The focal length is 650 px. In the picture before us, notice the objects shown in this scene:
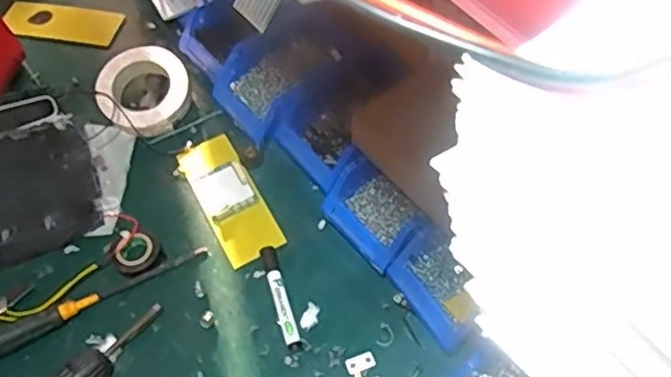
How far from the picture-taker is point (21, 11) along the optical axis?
1.07 meters

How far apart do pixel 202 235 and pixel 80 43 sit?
1.374 feet

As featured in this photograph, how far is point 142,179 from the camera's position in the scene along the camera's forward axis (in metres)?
0.87

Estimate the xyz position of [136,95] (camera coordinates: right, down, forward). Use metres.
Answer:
(-0.289, -0.135, 0.963)

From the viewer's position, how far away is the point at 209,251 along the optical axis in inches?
31.51

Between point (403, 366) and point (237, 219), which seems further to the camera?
point (237, 219)

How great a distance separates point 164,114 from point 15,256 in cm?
25.7

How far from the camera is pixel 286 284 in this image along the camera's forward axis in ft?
2.50

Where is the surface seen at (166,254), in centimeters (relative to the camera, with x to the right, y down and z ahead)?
(-20.3, 8.0, 79.6)

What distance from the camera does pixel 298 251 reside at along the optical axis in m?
0.80

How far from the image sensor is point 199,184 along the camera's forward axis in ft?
2.80

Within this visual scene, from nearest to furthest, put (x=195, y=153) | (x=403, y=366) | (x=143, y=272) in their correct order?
(x=403, y=366) → (x=143, y=272) → (x=195, y=153)

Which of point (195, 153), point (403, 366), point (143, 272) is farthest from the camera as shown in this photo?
point (195, 153)

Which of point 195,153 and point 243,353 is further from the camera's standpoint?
point 195,153

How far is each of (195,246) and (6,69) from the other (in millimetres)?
405

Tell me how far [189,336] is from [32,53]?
0.54 m

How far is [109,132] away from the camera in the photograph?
2.944ft

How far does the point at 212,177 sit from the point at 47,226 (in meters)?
0.20

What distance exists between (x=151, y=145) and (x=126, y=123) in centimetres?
4.5

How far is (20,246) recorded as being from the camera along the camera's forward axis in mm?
787

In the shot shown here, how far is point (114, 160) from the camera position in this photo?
890mm

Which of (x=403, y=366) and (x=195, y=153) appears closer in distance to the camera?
(x=403, y=366)

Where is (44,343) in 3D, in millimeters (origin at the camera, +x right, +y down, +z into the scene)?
(-324, 173, 746)
